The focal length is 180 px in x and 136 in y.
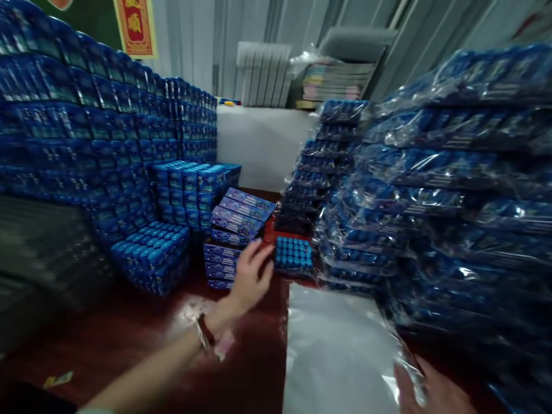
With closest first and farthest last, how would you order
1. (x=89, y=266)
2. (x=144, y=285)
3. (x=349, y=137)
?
1. (x=89, y=266)
2. (x=144, y=285)
3. (x=349, y=137)

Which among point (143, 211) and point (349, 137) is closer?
point (143, 211)

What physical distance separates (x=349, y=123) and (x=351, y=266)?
0.566 meters

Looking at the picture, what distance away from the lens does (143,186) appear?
417mm

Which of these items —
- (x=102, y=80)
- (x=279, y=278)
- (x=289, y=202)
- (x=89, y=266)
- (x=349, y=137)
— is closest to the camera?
(x=102, y=80)

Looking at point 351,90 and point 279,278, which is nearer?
point 279,278

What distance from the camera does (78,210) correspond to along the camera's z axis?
0.968ft

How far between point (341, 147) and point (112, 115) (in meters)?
0.672

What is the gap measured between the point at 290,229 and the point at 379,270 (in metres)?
0.434

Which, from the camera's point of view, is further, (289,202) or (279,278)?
(289,202)

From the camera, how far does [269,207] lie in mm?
426

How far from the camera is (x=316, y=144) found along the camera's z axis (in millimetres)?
695

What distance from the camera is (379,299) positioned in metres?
0.558

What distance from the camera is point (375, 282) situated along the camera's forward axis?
0.542 m

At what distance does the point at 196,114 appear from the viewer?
1.889 feet

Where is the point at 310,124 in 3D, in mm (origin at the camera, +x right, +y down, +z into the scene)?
(136, -450, 794)

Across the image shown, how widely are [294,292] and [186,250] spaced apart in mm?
349

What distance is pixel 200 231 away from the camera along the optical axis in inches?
19.78

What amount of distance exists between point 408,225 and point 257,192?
0.622m

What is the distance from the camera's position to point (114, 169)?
323 mm

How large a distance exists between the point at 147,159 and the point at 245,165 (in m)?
0.492

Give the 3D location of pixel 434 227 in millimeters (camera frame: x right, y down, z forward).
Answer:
(302, 54, 437)

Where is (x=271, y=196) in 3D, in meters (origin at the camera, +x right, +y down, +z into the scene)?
(-0.026, -0.071, 0.921)
